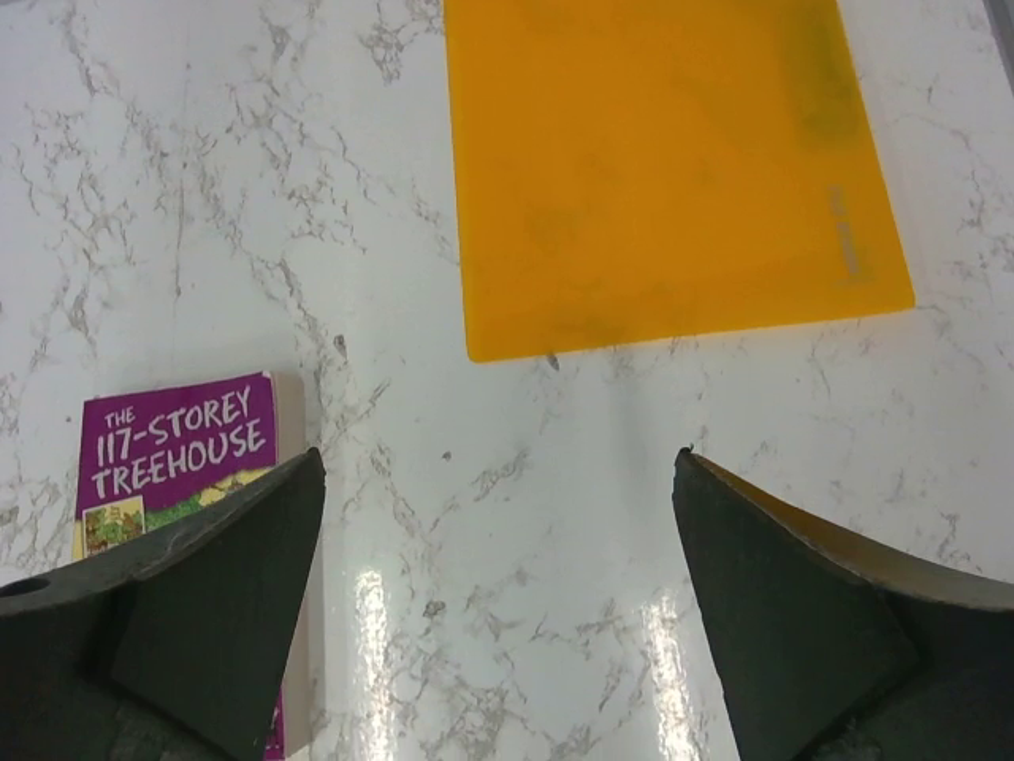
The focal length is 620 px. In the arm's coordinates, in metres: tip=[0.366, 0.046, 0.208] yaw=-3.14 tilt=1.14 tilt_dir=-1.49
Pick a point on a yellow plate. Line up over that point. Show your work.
Yellow plate: pixel (667, 170)
Going straight down, the gripper lands at: (555, 516)
Error right in the image ≈ 0.072 m
Error up in the image ≈ 0.197 m
Image right, in the arm's axes = (cos(yaw), sin(yaw)) = (cos(-3.14), sin(-3.14)) = (-1.000, -0.002)
Image up, in the arm's axes = (-sin(yaw), cos(yaw)) = (0.002, -1.000)
Move = error right * image right + error up * image up = 0.072 * (-1.000, -0.002) + 0.197 * (0.002, -1.000) = (-0.072, -0.197) m
Target = tip + move = (0.366, 0.046) + (-0.072, -0.197) = (0.294, -0.151) m
Distance to move = sqrt((-0.072)^2 + (-0.197)^2) = 0.210 m
Lined up to begin with (within 0.02 m)? 0.210 >= 0.02, so no
